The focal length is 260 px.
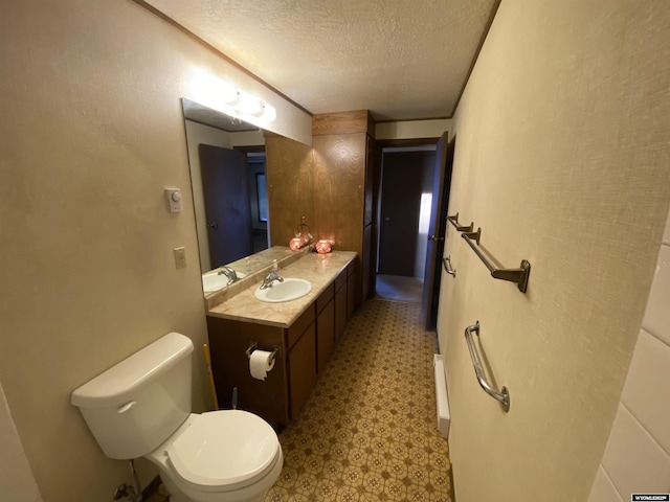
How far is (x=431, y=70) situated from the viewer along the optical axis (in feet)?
5.62

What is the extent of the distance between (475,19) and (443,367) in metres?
2.13

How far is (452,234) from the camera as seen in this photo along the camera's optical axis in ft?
6.93

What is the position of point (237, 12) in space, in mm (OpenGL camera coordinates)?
(-436, 1065, -1173)

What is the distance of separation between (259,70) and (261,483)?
88.1 inches

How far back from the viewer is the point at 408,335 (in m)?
2.77

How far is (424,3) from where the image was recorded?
1.12 metres

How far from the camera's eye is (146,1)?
1088 mm

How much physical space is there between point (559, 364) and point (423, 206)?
3869 mm

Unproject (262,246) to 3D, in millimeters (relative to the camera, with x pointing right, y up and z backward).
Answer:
(-648, 42, -2346)

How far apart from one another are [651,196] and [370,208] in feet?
9.32

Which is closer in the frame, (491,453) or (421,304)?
(491,453)

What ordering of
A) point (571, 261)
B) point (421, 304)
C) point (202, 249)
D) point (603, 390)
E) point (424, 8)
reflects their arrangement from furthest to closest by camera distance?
1. point (421, 304)
2. point (202, 249)
3. point (424, 8)
4. point (571, 261)
5. point (603, 390)

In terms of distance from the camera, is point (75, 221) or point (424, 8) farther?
point (424, 8)

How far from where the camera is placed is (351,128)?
2656mm

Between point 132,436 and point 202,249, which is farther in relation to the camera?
point 202,249

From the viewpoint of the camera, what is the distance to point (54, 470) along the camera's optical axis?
36.3 inches

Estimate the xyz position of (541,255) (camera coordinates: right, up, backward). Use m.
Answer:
(0.46, -0.01, -0.59)

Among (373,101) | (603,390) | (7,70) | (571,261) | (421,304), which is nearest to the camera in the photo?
(603,390)

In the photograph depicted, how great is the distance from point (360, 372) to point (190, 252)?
64.0 inches

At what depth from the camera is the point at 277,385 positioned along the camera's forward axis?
5.05 ft

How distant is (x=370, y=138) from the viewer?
110 inches

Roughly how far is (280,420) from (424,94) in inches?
102
